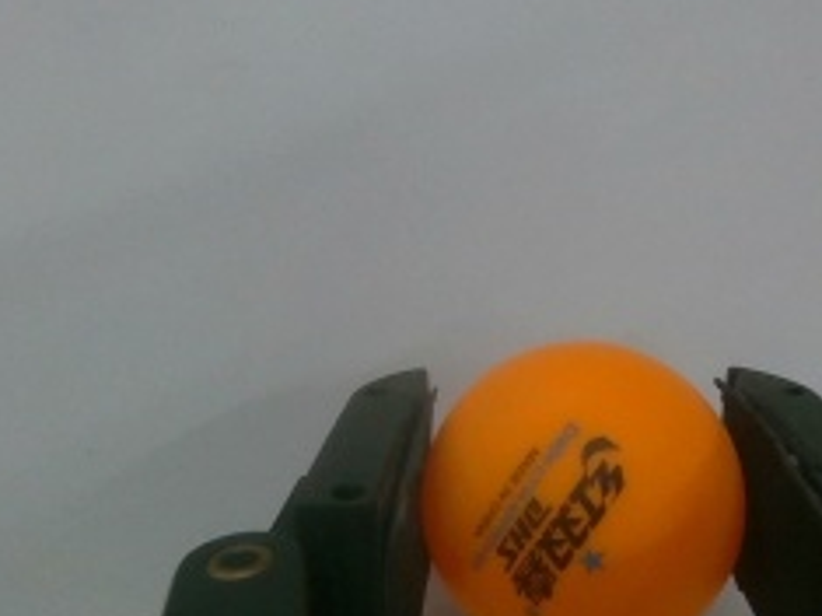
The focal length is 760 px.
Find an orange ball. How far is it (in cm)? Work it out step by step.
Position in the image: (582, 491)
Opposite edges: (424, 504), (743, 504)
Apparent size = 743 − 424 = 319 px
Physical size ≈ 3.5 cm
Distance = focal length × physical size / apparent size = 760 × 3.5 / 319 = 8.3 cm
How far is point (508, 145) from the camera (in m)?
0.157
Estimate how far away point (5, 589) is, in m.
0.105
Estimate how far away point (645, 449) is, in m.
0.080
